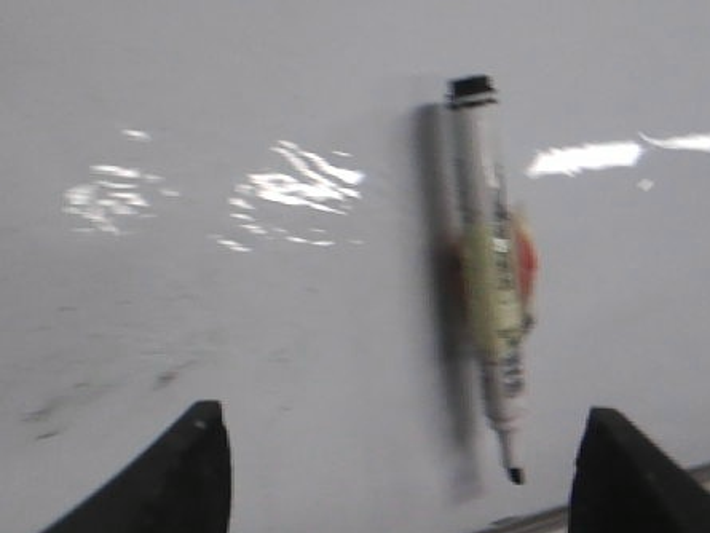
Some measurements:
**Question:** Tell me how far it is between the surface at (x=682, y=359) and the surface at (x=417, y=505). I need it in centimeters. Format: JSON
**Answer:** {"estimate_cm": 12.4}

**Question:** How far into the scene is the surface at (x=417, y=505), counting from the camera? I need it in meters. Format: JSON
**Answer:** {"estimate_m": 0.268}

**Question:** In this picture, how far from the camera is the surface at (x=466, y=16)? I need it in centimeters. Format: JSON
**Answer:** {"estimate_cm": 24.3}

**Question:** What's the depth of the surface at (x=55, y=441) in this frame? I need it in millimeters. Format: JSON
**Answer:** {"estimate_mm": 217}

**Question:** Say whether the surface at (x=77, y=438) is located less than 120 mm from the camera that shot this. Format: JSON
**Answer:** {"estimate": false}

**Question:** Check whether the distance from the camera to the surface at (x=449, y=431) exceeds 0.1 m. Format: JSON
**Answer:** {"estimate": true}

